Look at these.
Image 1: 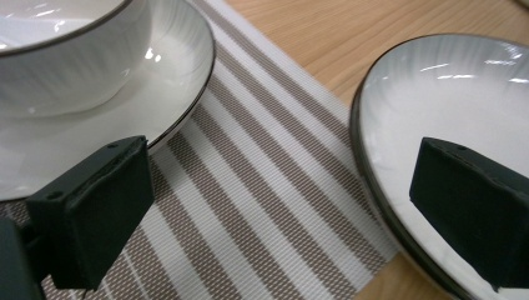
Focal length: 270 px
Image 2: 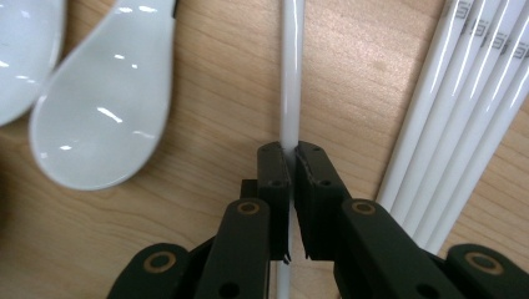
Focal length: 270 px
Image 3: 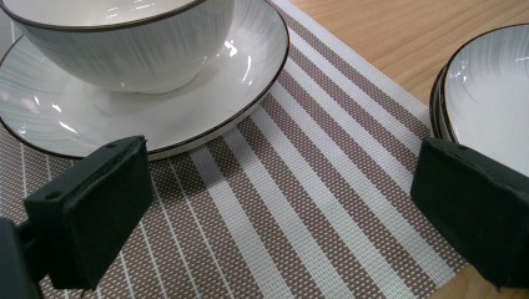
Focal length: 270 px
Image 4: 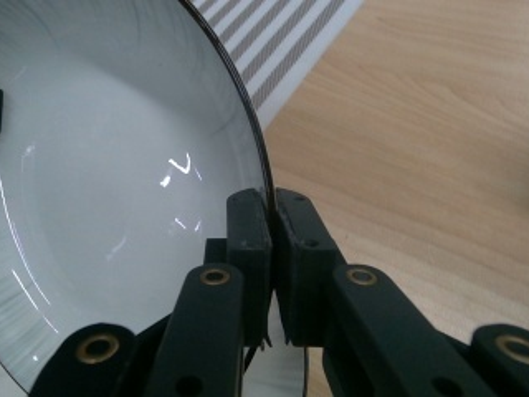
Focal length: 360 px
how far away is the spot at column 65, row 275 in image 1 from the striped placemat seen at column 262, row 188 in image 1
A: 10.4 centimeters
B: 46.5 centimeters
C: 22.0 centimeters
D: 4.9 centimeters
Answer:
A
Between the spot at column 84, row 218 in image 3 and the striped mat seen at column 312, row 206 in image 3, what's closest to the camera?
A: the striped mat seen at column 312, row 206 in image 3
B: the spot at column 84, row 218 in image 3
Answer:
B
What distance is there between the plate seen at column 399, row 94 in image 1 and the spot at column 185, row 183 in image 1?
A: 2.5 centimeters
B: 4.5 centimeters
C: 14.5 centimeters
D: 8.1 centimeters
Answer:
C
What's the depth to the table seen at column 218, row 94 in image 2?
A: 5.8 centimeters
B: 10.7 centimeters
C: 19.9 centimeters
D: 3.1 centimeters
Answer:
B
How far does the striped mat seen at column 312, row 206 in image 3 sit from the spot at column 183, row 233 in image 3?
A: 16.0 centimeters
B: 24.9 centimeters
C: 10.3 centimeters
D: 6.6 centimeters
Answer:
D
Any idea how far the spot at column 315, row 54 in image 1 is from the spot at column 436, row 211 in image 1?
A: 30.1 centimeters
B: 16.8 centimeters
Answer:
B
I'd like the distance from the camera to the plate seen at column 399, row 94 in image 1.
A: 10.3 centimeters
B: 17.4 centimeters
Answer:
B
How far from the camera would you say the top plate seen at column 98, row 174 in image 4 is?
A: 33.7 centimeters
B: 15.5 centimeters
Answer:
B
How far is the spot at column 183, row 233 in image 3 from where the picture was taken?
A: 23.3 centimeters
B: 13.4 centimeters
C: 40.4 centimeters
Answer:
B
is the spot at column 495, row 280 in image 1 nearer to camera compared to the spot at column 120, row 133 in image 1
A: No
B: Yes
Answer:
B
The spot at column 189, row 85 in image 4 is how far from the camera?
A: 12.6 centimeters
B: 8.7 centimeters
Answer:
A
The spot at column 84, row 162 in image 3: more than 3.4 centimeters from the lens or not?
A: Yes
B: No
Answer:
A
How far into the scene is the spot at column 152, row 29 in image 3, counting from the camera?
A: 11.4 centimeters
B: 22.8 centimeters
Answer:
A
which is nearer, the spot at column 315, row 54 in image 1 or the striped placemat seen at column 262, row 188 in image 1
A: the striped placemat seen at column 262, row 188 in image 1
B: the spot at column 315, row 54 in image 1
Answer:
A
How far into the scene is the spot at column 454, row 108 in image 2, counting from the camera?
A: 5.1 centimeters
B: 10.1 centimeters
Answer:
B
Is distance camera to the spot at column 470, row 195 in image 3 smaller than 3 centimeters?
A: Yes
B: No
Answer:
B
